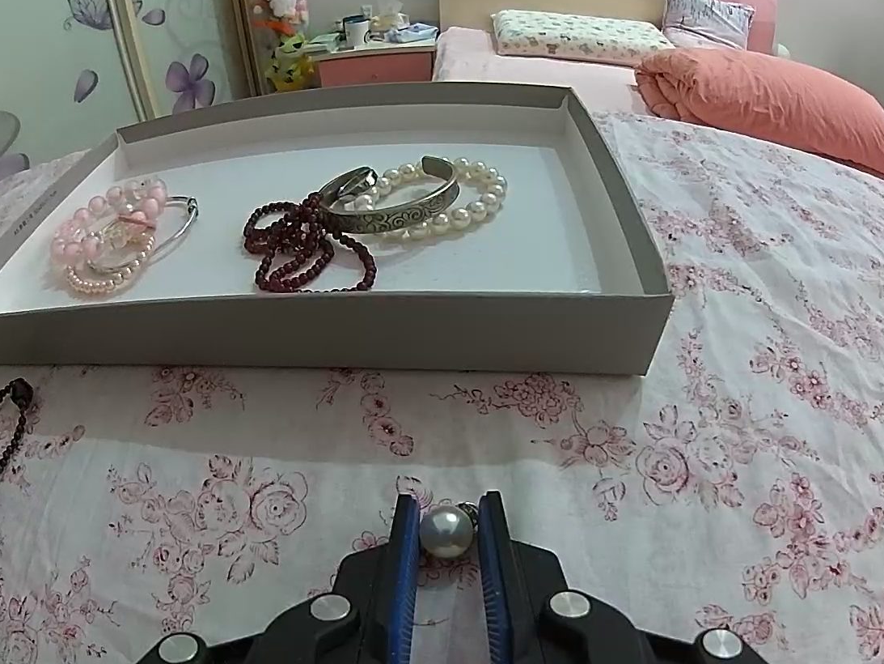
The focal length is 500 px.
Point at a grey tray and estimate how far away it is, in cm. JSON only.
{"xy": [303, 339], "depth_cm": 14.9}
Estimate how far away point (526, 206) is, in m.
0.224
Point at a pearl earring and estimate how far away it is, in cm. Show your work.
Pixel: (447, 531)
Edge pixels: (446, 501), (446, 560)
Size in pixels = 560 - 501 = 59 px
Physical size: about 1.5 cm
Distance = focal length * physical size / size in pixels = 500 * 1.5 / 59 = 12.7 cm
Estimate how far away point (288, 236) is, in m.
0.199
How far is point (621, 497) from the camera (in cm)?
13.1
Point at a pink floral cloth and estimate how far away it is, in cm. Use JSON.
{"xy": [814, 428], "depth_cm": 14.1}
